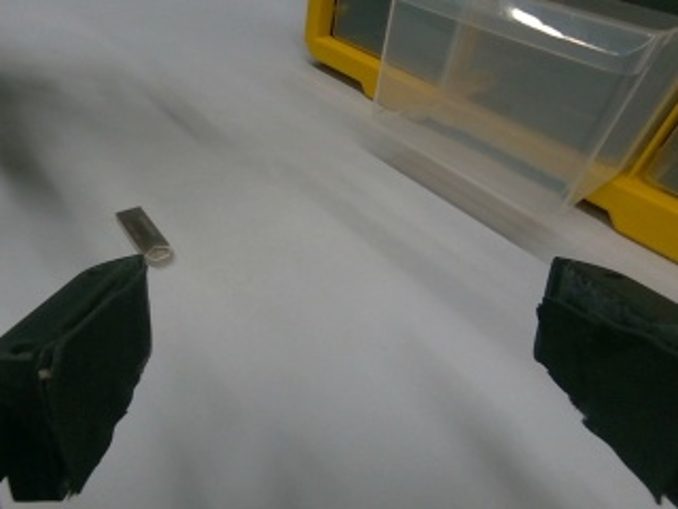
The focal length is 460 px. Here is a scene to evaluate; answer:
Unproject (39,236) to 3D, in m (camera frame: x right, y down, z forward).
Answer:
(-0.130, -0.008, 0.187)

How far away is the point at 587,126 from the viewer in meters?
0.19

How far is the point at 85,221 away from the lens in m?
0.20

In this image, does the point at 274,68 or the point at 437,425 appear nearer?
the point at 437,425

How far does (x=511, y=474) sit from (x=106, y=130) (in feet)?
0.86

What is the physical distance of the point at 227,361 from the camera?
0.519 ft

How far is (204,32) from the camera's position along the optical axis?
1.359 ft

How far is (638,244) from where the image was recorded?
0.26 meters

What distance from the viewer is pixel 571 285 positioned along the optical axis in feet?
0.28

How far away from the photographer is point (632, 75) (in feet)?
0.55

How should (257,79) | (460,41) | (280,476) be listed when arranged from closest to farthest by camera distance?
1. (280,476)
2. (460,41)
3. (257,79)

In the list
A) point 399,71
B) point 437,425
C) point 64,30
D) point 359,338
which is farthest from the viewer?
point 64,30

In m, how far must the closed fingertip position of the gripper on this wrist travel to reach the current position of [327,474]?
0.06

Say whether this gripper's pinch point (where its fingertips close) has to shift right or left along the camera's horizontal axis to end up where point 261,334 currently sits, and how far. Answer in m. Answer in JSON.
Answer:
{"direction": "left", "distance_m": 0.027}

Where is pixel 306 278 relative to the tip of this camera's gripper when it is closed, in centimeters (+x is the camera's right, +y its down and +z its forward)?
(-1.2, 0.4, 8.3)

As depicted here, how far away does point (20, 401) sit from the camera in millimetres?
57

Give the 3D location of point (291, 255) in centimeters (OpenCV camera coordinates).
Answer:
(-2.2, 0.0, 20.6)

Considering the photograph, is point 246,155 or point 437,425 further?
point 246,155

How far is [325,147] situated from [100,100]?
151 mm

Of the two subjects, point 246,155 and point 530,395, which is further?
point 246,155

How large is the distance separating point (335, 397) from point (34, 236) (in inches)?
5.71

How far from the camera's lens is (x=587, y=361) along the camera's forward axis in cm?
8.4

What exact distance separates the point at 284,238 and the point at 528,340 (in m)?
0.11

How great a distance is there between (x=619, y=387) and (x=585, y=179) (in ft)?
0.50

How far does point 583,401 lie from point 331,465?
0.08 metres

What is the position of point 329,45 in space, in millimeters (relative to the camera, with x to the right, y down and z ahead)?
(-8, -163, 360)

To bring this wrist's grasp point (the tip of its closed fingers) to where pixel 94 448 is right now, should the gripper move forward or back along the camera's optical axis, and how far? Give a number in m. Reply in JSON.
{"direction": "back", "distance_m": 0.045}
